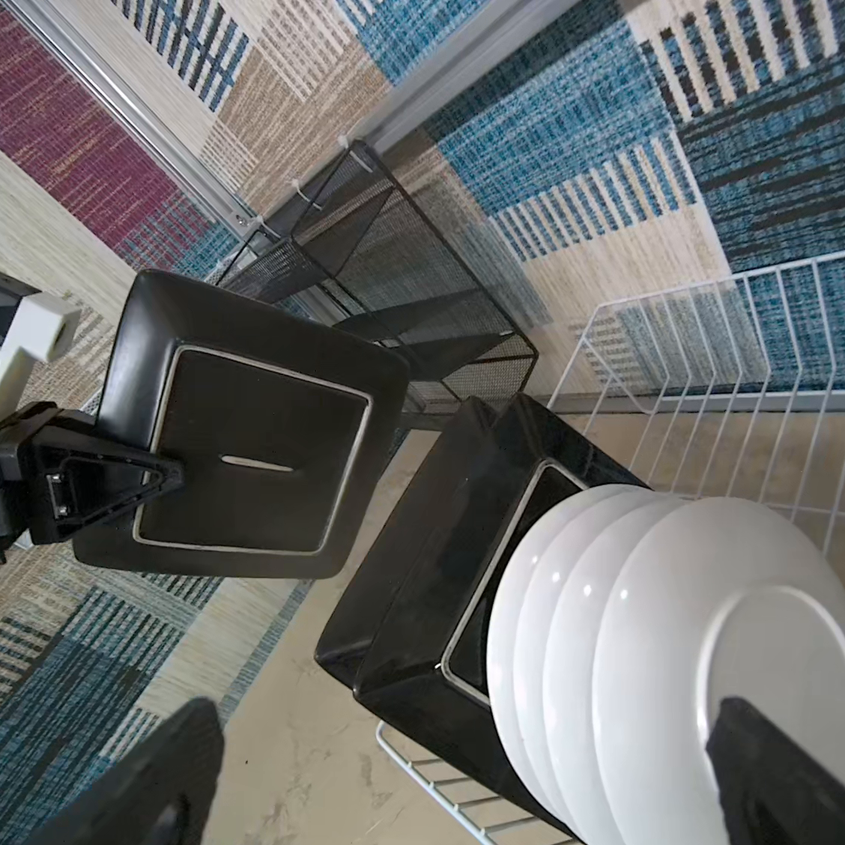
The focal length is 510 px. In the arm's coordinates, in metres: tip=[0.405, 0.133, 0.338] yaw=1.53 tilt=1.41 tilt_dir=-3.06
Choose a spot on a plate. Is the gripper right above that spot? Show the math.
Plate: pixel (727, 616)
Going straight down, the gripper lands: below the picture
Error right in the picture ≈ 0.032 m
Error up in the picture ≈ 0.107 m
Picture right, in the arm's axes = (cos(yaw), sin(yaw)) = (cos(1.53), sin(1.53)) = (0.041, 0.999)
Picture up, in the arm's axes = (-sin(yaw), cos(yaw)) = (-0.999, 0.041)
Move = error right * picture right + error up * picture up = 0.032 * (0.041, 0.999) + 0.107 * (-0.999, 0.041) = (-0.106, 0.036) m
New position = tip + move = (0.405, 0.133) + (-0.106, 0.036) = (0.299, 0.169) m
Distance to move = sqrt((-0.106)^2 + 0.036^2) = 0.112 m
Lined up (within 0.02 m)? 0.112 >= 0.02, so no
